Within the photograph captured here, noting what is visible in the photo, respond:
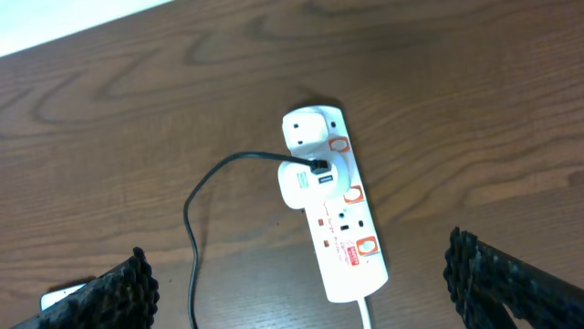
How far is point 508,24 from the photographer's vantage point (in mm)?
336

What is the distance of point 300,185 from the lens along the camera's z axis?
287 millimetres

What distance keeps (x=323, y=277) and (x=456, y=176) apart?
0.181m

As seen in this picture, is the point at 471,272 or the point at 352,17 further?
the point at 352,17

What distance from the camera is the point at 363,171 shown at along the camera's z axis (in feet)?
1.108

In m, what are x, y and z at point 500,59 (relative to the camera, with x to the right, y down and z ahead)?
(0.240, -0.117, 0.332)

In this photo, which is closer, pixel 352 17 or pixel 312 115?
pixel 312 115

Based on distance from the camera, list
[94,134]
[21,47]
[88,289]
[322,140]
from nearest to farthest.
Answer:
[88,289] → [322,140] → [94,134] → [21,47]

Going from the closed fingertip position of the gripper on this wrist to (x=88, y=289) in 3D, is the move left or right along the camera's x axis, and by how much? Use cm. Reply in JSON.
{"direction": "left", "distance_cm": 4.8}

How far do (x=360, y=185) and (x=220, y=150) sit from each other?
175 mm

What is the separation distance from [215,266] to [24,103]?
0.371m

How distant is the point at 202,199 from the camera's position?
36.3 centimetres

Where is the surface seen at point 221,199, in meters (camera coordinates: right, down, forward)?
(-0.082, 0.044, 0.359)

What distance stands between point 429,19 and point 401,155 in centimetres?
16.9

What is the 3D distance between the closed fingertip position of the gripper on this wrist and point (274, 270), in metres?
0.259

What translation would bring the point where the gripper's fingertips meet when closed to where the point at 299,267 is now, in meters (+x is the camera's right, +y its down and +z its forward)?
(0.012, 0.082, 0.239)

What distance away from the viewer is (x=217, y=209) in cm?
35.8

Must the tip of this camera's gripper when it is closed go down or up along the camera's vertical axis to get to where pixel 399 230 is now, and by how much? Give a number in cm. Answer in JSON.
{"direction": "down", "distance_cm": 3.9}

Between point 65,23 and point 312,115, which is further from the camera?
point 65,23

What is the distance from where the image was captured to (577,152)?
30.7cm

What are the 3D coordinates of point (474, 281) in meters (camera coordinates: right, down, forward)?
(0.047, 0.030, 0.074)

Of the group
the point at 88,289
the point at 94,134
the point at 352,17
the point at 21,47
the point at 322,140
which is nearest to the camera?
the point at 88,289

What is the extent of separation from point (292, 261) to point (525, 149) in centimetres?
28.1

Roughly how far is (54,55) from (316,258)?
468 millimetres

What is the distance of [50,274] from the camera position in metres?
0.380

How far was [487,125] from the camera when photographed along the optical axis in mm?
325

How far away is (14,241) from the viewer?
39.5 centimetres
